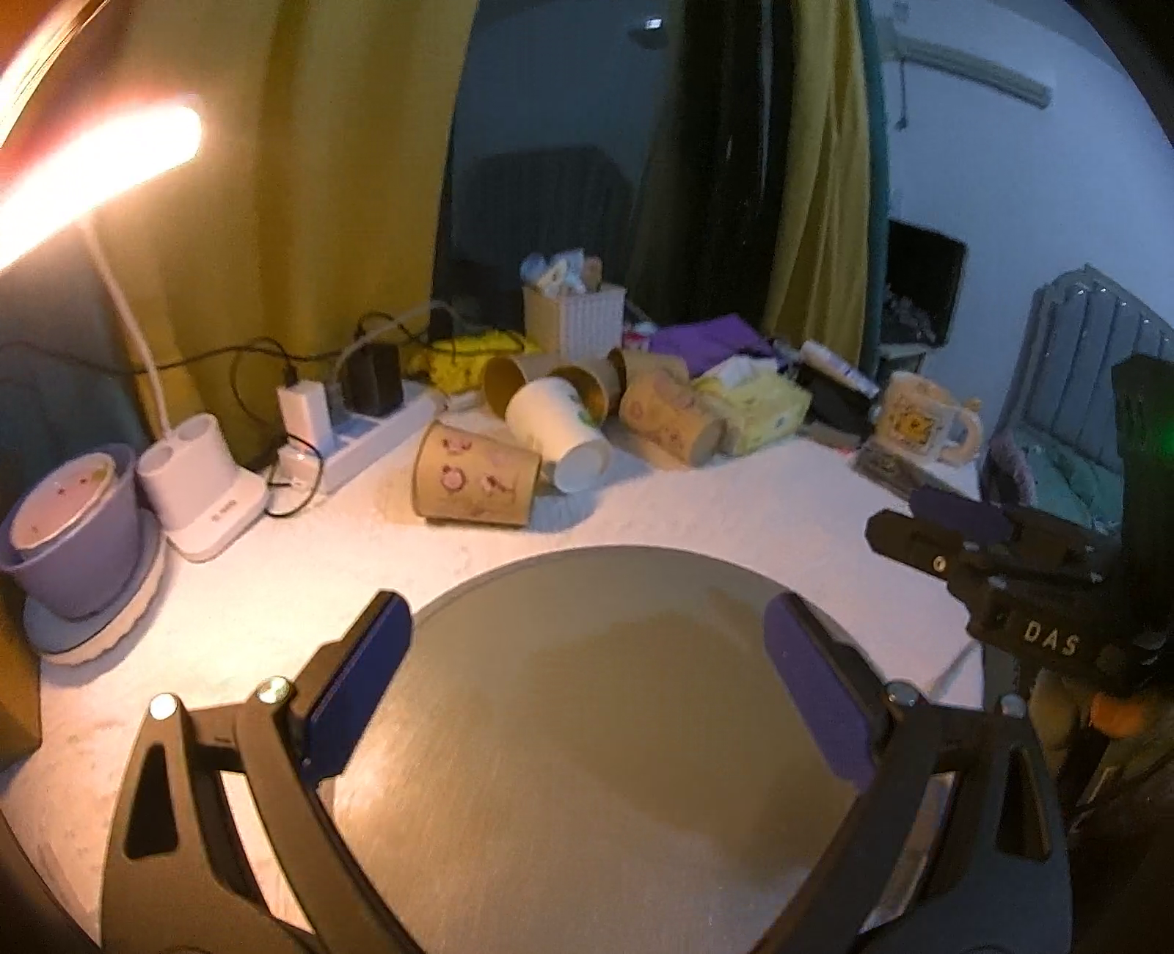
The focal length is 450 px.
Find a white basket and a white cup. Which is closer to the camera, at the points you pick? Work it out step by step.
White basket: pixel (572, 326), depth ≈ 49.6 cm
White cup: pixel (548, 415), depth ≈ 35.7 cm
Depths: 35.7 < 49.6
Closer to the camera: white cup
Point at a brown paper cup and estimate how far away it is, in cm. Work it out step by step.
Pixel: (478, 478)
Edges: (414, 466), (534, 491)
Apparent size = √((534 - 414)² + (491 - 466)²) = 123 px
True size ≈ 8.4 cm
Distance from the camera = focal length · true size / apparent size = 450 · 8.4 / 123 = 30.7 cm
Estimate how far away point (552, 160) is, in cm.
61.4
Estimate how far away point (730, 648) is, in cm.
23.8
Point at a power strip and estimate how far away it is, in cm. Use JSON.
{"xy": [365, 439], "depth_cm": 37.6}
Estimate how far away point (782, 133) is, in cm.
78.3
